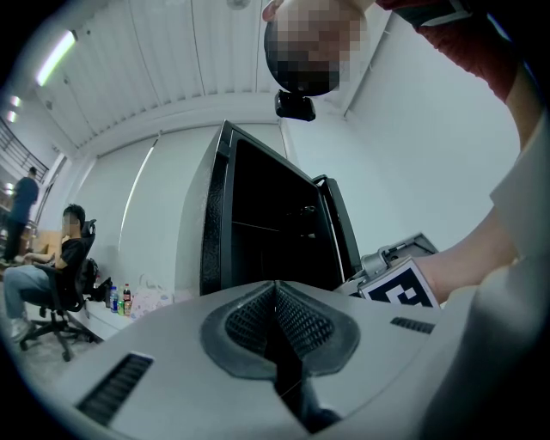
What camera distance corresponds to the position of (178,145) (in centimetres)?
125.4

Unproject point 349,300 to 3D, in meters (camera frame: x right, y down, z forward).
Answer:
(0.045, 0.049, 0.065)

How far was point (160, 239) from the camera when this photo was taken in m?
0.920

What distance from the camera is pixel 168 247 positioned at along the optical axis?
90.9cm

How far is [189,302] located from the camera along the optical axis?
64 millimetres

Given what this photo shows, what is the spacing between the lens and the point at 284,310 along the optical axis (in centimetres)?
8.5

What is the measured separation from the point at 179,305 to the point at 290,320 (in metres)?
0.075

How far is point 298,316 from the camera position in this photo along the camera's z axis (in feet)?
0.241

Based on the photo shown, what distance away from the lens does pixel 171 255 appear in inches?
35.22

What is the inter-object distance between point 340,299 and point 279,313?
0.049 meters

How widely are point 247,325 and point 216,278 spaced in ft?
0.217

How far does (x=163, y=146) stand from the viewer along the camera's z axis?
48.45 inches

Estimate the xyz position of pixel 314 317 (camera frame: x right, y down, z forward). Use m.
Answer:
(0.023, 0.058, 0.064)

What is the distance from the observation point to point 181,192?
42.51 inches

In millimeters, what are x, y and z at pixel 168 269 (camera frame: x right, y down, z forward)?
(-875, 408, 849)
